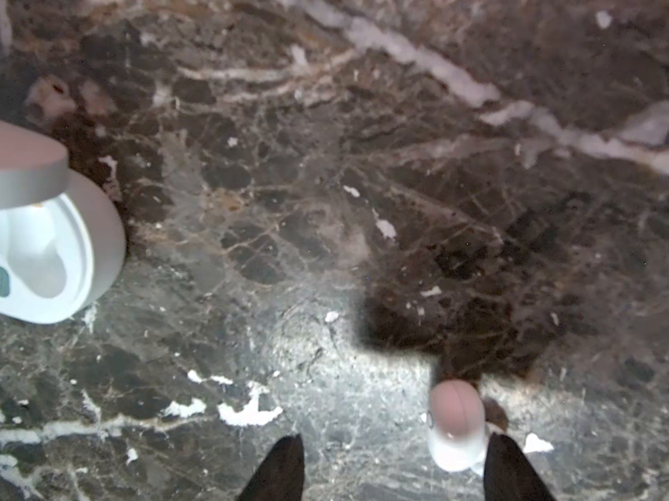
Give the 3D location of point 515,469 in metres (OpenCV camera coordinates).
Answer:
(0.034, 0.038, 0.077)

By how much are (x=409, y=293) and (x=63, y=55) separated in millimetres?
112

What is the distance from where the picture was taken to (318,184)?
4.38 inches

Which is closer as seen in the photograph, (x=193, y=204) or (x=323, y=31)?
(x=323, y=31)

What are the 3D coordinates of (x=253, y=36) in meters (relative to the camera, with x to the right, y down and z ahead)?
(-0.019, -0.050, 0.105)

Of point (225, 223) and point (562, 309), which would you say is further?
point (225, 223)

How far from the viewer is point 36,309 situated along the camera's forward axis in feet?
0.41

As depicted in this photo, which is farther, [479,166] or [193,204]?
[193,204]

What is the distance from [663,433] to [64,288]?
0.526 feet

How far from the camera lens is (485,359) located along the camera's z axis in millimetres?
111

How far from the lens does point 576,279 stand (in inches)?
3.87

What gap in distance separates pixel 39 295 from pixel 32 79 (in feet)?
0.18

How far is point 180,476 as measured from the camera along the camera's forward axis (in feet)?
0.51

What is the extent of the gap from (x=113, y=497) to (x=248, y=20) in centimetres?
15.7

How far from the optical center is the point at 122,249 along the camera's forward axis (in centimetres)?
12.9

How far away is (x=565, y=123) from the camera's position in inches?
3.51

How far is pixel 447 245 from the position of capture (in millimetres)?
106

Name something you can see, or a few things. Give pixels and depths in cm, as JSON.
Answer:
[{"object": "white bud", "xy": [456, 426], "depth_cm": 10.3}]
